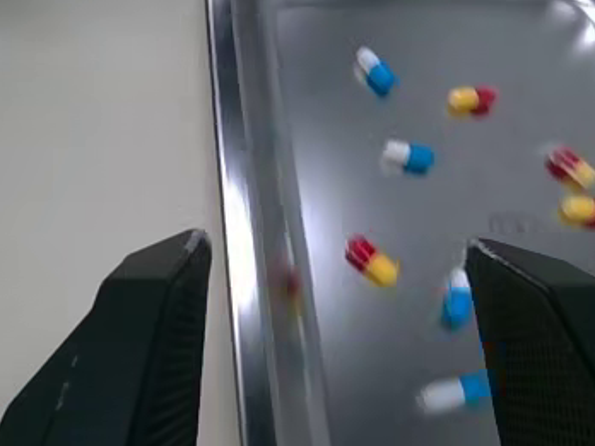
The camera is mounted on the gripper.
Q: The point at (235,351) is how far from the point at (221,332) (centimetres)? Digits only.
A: 2.6
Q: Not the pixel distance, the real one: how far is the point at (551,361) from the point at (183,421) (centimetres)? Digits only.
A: 4.2
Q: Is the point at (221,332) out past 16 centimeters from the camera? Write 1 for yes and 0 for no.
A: 1
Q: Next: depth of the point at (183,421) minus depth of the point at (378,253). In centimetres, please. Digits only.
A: -15.5
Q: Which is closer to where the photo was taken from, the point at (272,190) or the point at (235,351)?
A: point at (235,351)
